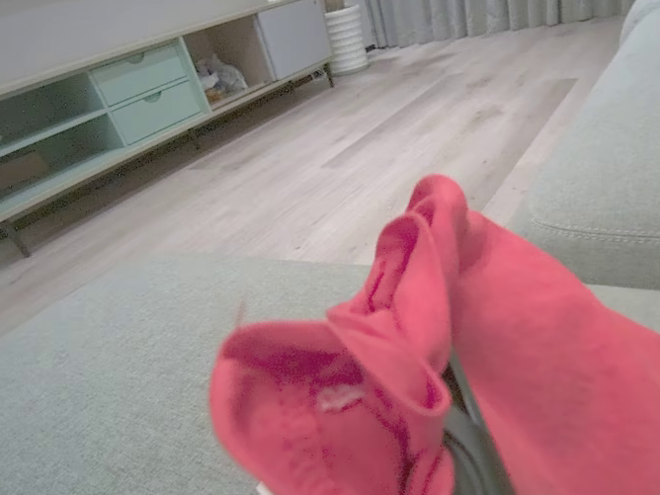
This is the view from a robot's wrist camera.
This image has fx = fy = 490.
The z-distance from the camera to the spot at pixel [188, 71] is 7.4 ft.
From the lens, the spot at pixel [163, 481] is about 0.8 ft away.
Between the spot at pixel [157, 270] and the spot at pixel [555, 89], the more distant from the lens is the spot at pixel [555, 89].
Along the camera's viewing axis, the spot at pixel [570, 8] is 9.8 ft out.
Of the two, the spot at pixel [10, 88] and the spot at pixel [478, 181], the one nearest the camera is the spot at pixel [478, 181].
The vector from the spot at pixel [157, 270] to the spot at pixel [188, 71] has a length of 6.3 ft.
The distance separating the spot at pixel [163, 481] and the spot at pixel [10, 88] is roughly 6.3 ft.
